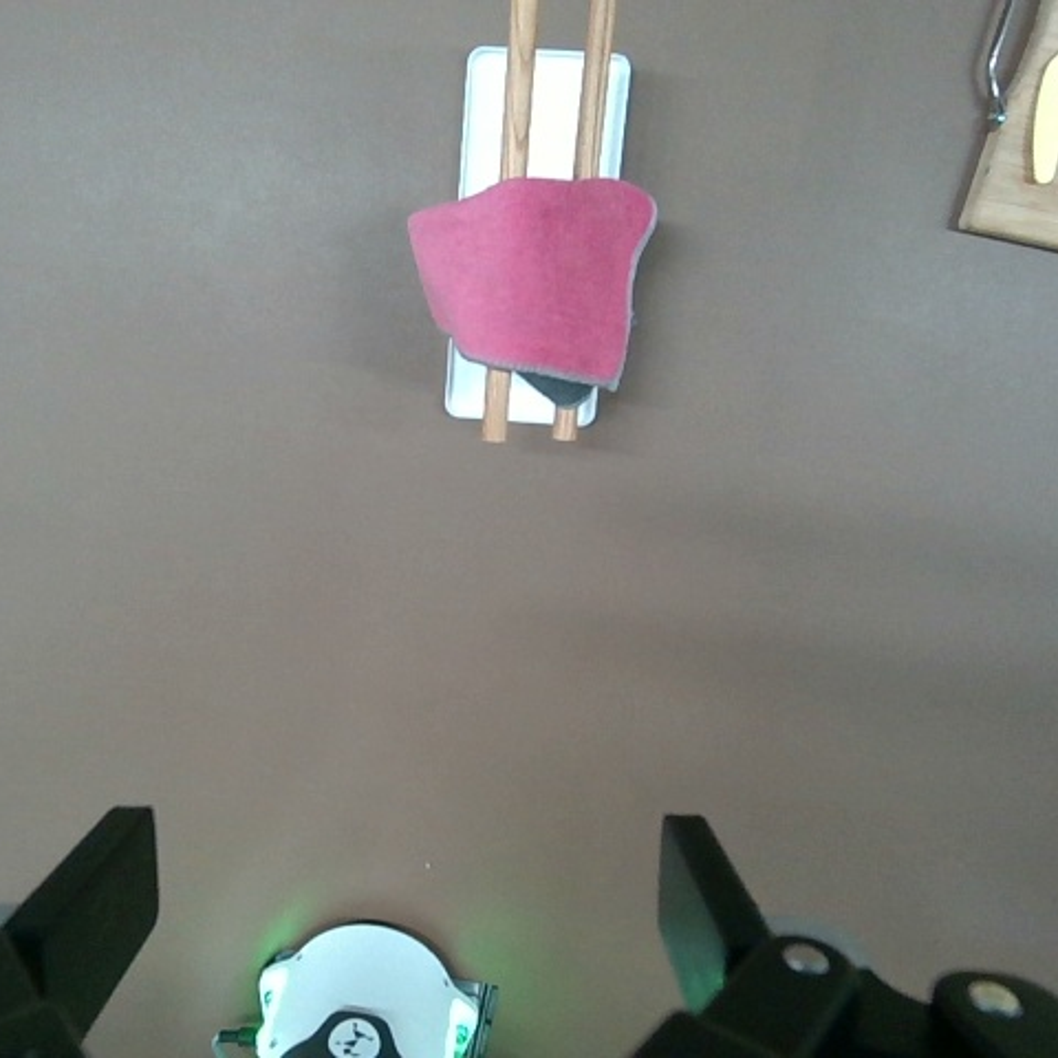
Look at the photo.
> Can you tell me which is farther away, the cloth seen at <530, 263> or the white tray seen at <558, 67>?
white tray
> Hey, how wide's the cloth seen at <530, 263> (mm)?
126
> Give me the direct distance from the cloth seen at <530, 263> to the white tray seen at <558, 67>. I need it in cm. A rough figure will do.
18
